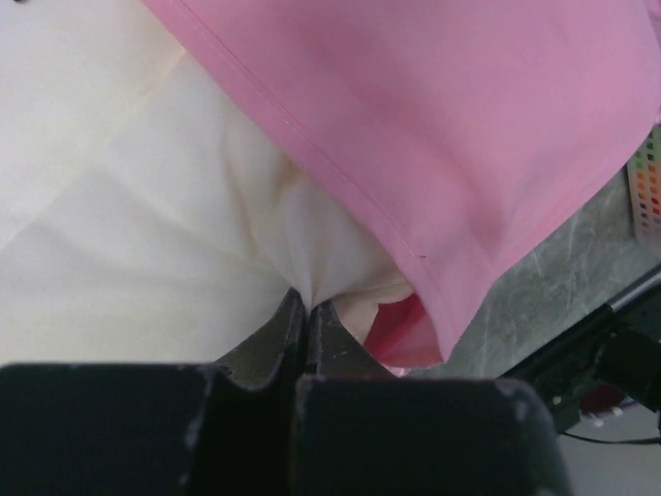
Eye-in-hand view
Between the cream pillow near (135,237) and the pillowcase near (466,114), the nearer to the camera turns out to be the pillowcase.
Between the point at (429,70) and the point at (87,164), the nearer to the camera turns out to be the point at (429,70).
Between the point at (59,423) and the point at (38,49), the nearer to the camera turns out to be the point at (59,423).
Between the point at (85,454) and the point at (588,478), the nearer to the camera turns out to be the point at (85,454).
